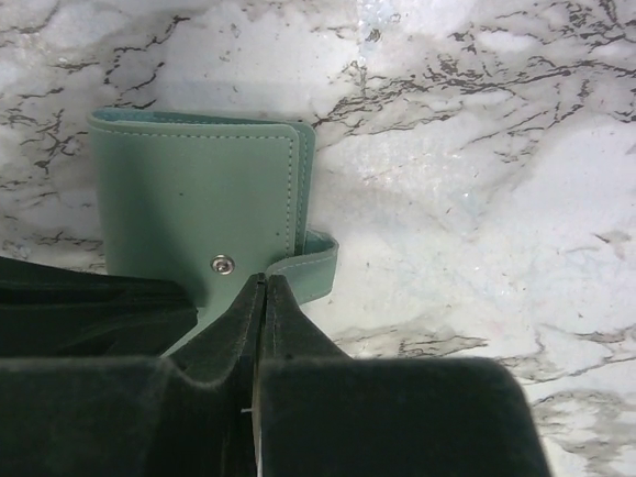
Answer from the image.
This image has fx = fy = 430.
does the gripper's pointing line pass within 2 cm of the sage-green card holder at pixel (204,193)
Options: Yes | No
No
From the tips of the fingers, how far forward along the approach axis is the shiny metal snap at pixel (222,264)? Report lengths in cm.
1.1 cm
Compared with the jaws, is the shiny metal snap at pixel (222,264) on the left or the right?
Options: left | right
left
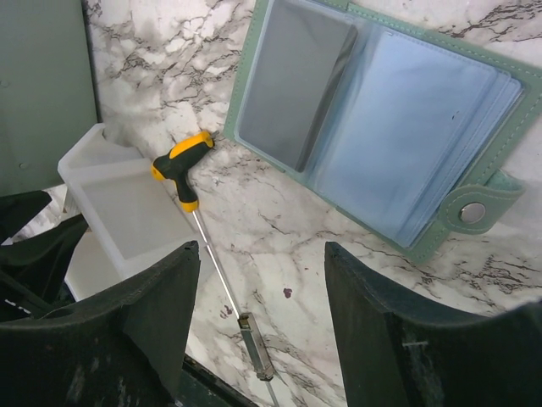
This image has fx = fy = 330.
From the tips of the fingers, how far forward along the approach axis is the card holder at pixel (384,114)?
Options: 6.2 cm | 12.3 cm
6.2 cm
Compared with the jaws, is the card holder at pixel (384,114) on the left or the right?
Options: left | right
right
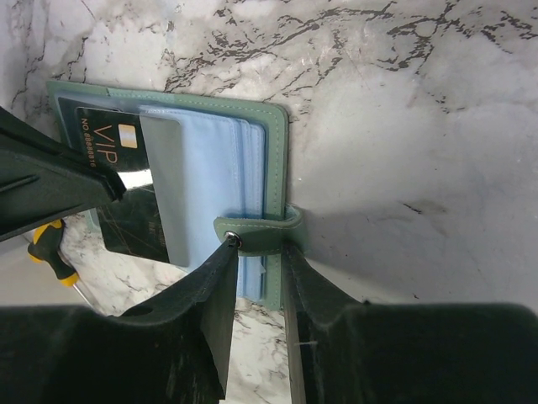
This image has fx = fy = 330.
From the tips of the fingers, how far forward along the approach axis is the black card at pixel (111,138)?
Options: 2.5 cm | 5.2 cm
5.2 cm
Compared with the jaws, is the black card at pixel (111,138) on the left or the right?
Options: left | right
left
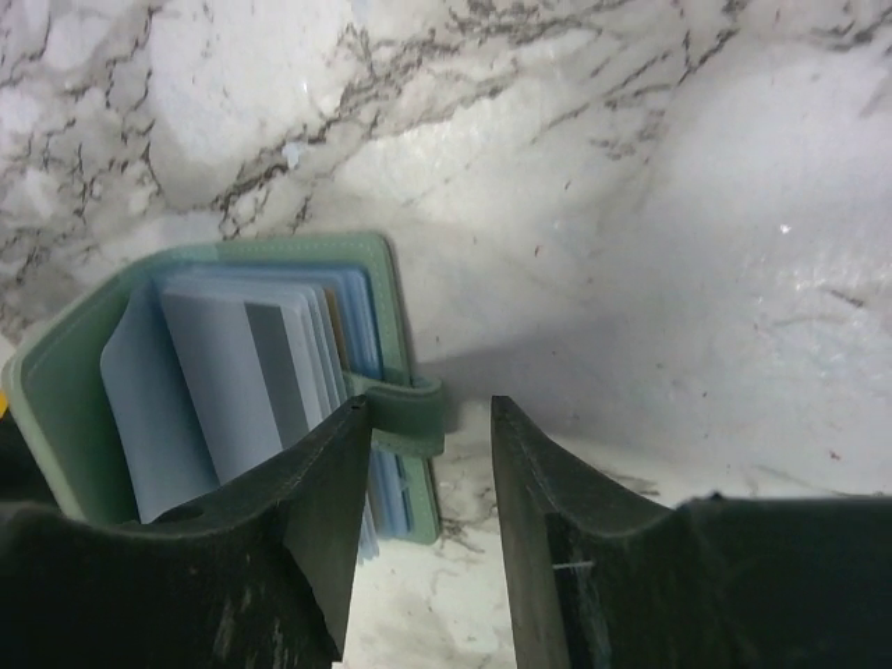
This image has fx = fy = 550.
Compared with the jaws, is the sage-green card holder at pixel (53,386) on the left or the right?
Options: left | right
left
